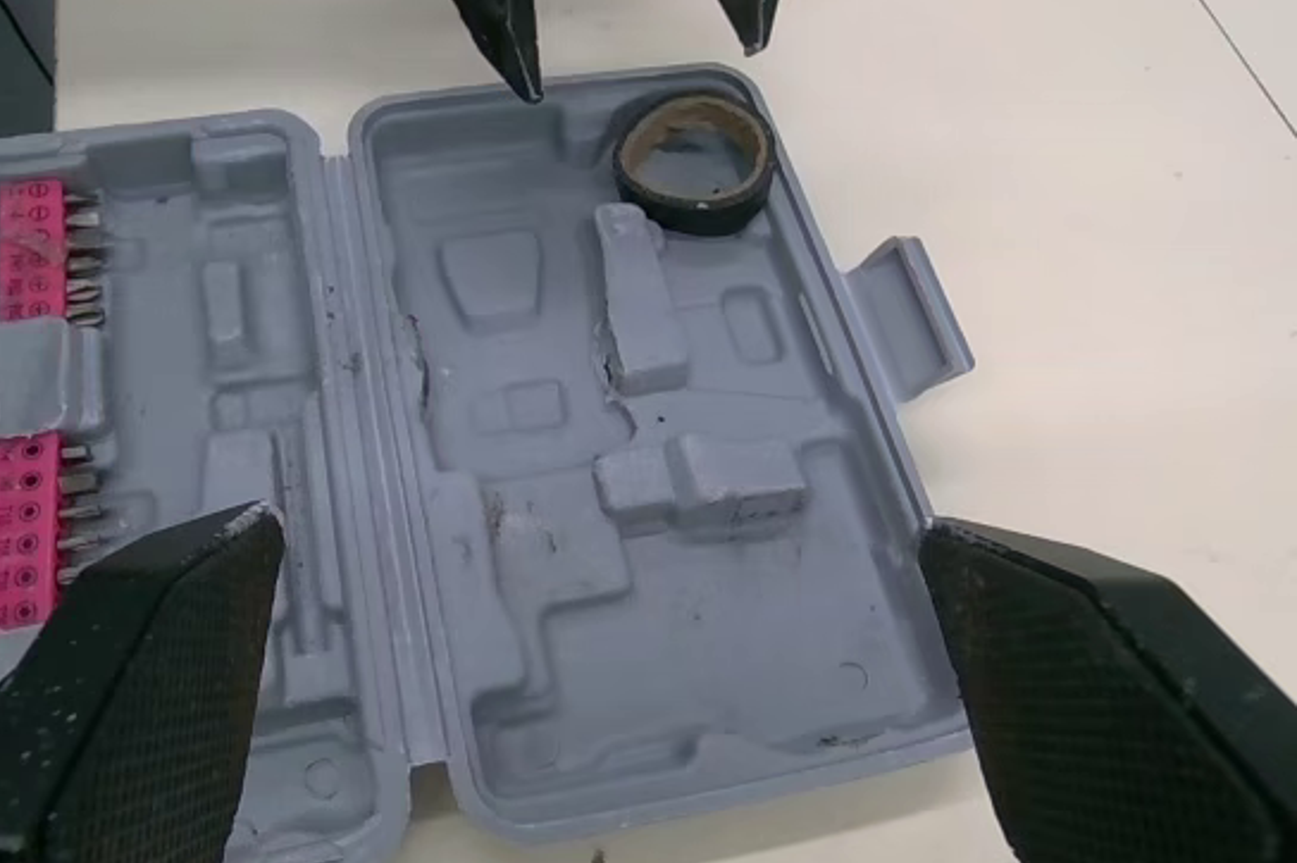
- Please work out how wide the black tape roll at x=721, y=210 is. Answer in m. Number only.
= 0.044
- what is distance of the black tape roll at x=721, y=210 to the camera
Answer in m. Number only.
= 0.252
